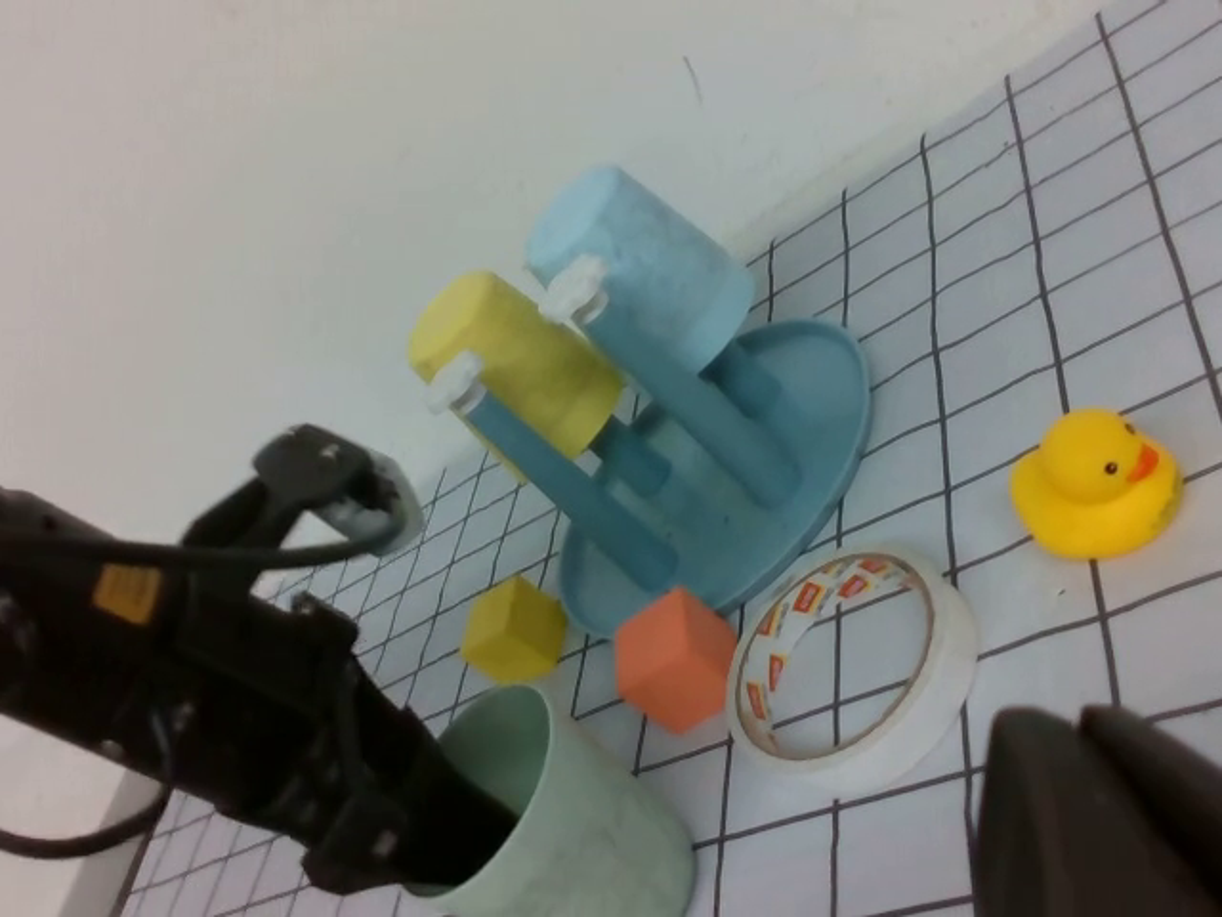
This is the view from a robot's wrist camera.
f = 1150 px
Query: How much is the width of the toy duck @ x=1096, y=491 in centimeters? No need to be exact.
Result: About 4 centimeters
